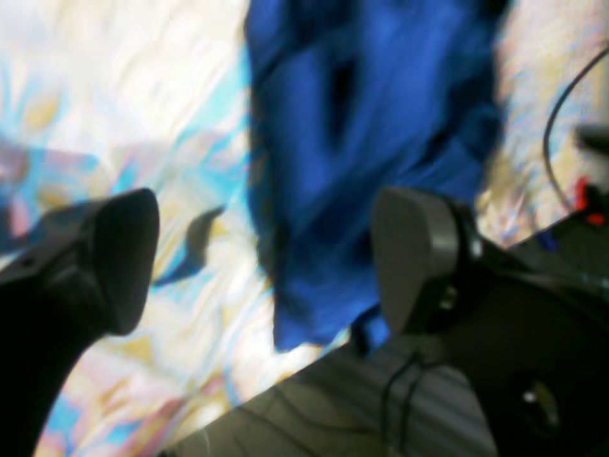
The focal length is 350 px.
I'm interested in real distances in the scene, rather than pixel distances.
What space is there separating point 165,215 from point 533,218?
0.518m

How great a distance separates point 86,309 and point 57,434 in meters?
0.117

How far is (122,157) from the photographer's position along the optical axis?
0.456 ft

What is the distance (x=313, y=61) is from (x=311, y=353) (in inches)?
7.12

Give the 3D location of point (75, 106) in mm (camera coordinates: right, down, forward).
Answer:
(-87, -46, 124)

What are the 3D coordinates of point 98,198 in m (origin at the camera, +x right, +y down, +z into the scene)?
(-0.085, -0.012, 0.136)

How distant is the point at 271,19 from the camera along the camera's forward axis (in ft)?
0.538

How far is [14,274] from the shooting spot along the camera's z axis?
5.9 cm

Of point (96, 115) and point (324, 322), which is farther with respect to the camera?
point (324, 322)

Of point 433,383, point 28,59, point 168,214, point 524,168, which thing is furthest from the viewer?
point 524,168

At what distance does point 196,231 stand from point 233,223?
21mm

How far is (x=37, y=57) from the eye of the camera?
114 millimetres

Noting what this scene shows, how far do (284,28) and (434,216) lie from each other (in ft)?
0.452

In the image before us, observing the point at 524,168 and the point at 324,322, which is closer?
the point at 324,322

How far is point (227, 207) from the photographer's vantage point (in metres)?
0.177

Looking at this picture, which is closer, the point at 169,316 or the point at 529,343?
the point at 529,343

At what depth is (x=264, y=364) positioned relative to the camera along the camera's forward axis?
21.2 centimetres

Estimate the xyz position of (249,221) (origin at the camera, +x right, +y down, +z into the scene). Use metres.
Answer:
(-0.031, -0.004, 0.188)

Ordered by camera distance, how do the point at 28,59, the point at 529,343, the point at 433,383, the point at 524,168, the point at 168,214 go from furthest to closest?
the point at 524,168 > the point at 433,383 > the point at 168,214 > the point at 28,59 > the point at 529,343

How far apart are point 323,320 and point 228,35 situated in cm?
15.7

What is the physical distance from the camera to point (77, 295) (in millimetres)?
69

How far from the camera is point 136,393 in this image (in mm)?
161

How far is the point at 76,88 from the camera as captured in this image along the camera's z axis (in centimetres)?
12.3
